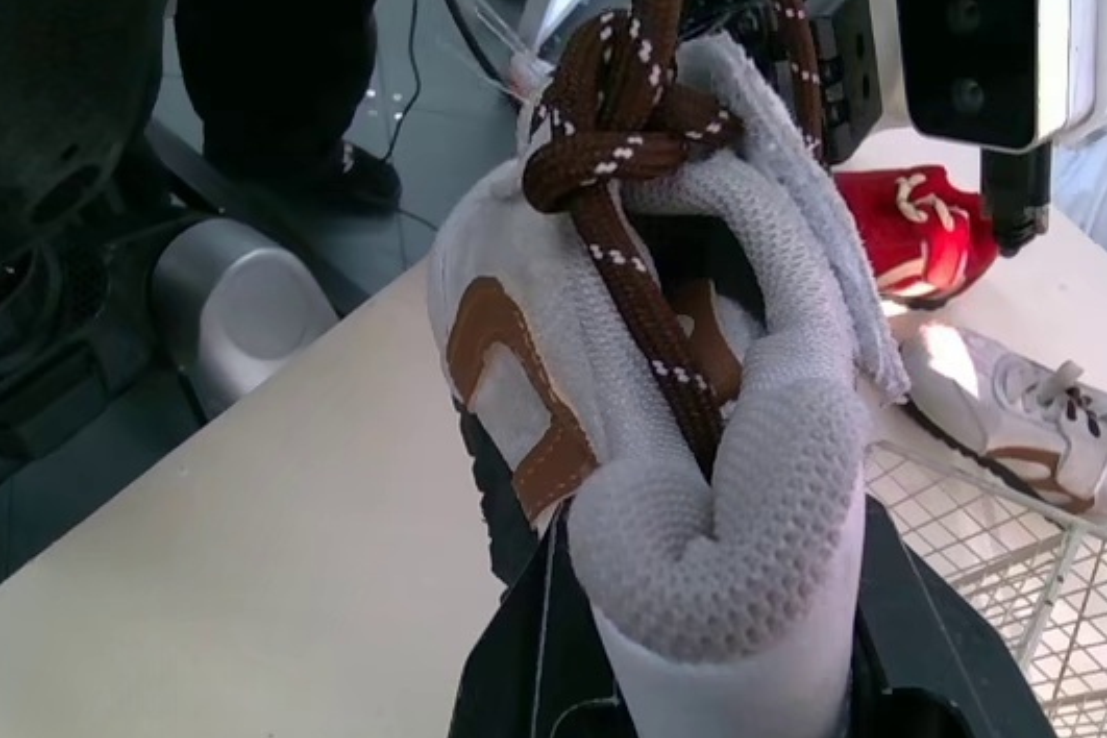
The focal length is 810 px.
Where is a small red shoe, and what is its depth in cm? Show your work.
Location: (924, 228)
Edge pixels: (900, 169), (951, 297)
Apparent size = sqrt((951 - 900)**2 + (297 - 169)**2) = 138 px
True size ~ 8.0 cm
Depth = focal length * true size / apparent size = 810 * 8.0 / 138 = 47.0 cm
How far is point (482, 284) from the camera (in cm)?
9.7
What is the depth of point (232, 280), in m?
0.444
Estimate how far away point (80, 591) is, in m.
0.279
